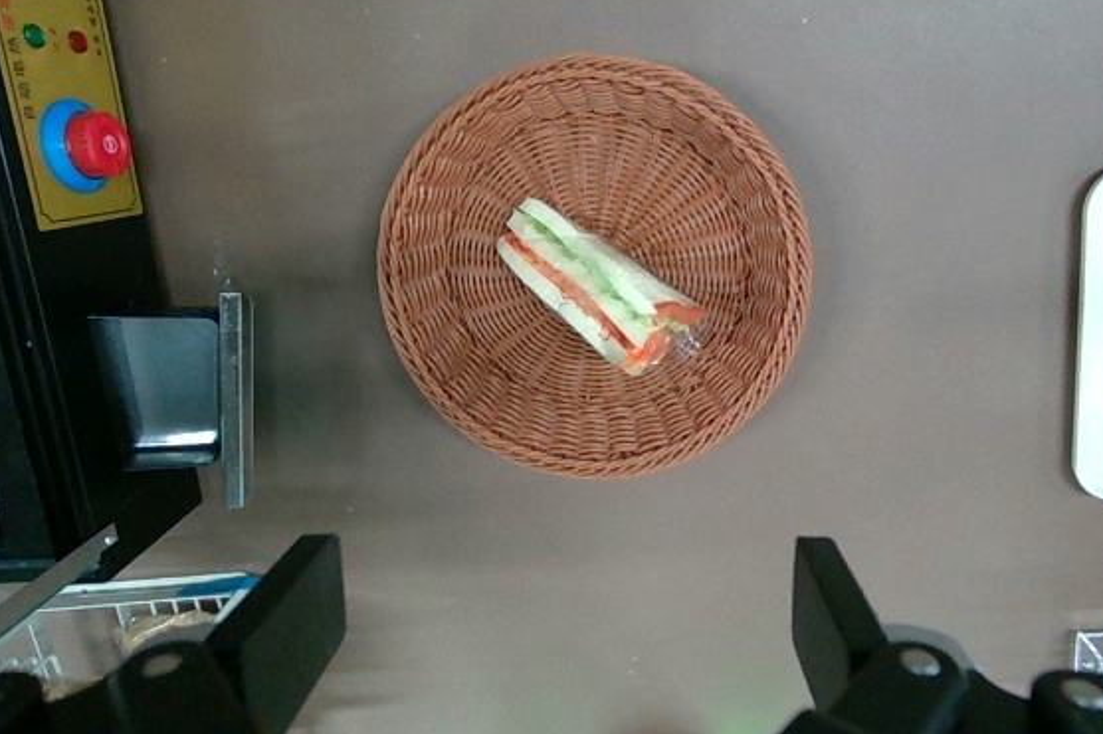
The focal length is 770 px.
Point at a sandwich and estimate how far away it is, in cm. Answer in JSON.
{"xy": [597, 285], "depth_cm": 47.9}
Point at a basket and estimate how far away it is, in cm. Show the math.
Location: (468, 355)
Edge pixels: (377, 267), (812, 267)
Span in pixels = 812 - 377 = 435 px
Actual span ~ 29.5 cm
Distance from the camera = focal length * actual span / span in pixels = 770 * 29.5 / 435 = 52.2 cm
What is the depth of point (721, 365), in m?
0.569
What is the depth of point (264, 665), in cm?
11.7
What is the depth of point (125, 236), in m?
0.538
